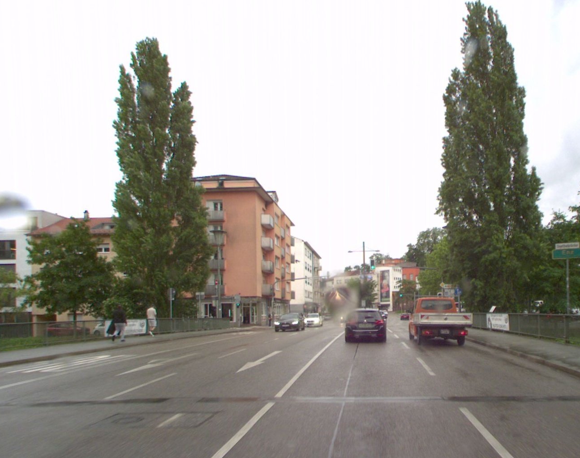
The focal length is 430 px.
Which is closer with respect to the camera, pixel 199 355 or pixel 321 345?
pixel 199 355

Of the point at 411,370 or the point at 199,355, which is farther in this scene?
the point at 199,355

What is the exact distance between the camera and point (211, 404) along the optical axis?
6749mm

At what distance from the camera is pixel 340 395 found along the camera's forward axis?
7.04m

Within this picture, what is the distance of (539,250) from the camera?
114 feet

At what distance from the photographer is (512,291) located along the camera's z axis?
34982 millimetres

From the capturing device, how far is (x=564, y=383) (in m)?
7.08

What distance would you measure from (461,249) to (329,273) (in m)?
19.1

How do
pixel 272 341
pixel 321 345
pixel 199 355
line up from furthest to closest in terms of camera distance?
pixel 272 341
pixel 321 345
pixel 199 355

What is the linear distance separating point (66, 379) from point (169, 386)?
3004 mm

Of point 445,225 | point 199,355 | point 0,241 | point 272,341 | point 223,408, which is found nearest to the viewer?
point 223,408

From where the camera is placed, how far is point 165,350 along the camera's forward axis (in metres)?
16.5

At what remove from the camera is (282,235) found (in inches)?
2557

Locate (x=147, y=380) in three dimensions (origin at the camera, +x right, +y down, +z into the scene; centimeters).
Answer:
(-289, 313, 923)

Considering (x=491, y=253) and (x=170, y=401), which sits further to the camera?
(x=491, y=253)

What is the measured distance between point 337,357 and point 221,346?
664 centimetres

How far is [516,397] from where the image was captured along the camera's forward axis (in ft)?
20.4

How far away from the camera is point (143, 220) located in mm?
41893

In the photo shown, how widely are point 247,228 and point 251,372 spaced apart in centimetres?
4422

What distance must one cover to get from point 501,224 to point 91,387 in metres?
37.1

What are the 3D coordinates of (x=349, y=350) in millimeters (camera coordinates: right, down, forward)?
(1936, 3858, 13577)

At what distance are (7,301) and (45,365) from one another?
4069 centimetres

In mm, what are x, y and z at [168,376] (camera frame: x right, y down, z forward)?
(-2658, 3259, 9868)
